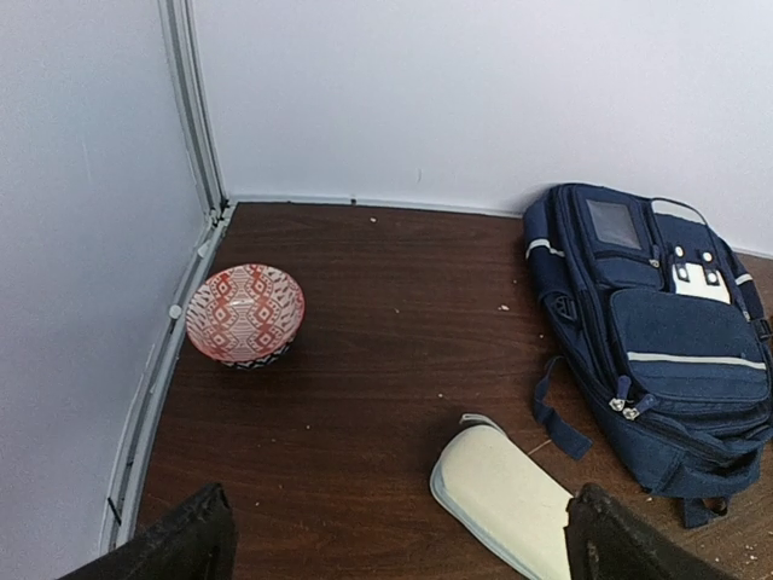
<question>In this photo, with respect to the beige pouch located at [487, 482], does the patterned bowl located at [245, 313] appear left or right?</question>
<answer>left</answer>
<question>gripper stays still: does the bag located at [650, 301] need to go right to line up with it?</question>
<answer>no</answer>
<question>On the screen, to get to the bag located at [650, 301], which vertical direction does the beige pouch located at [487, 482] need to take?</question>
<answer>up</answer>
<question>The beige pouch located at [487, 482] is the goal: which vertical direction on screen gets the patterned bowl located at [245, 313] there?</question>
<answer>down</answer>
